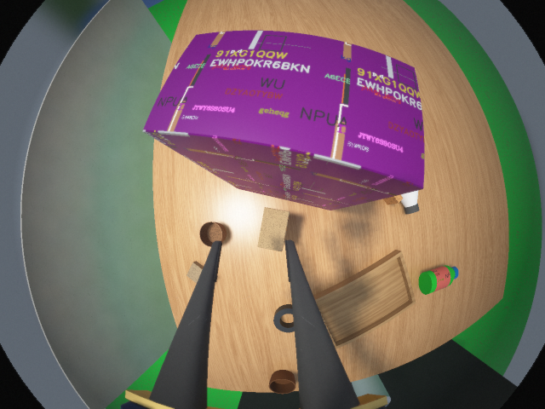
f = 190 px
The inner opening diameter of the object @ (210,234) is 1.7 inches.
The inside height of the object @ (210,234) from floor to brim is 1.1 inches.
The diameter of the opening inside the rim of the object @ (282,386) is 2.1 inches.
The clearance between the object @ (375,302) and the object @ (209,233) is 7.4 inches.
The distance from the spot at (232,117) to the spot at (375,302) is 15.2 inches.
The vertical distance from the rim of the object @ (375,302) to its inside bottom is 0.6 inches.
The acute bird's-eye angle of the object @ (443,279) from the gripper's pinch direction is 3°.
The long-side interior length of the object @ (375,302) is 7.0 inches.
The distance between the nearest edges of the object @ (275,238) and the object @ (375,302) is 4.5 inches.
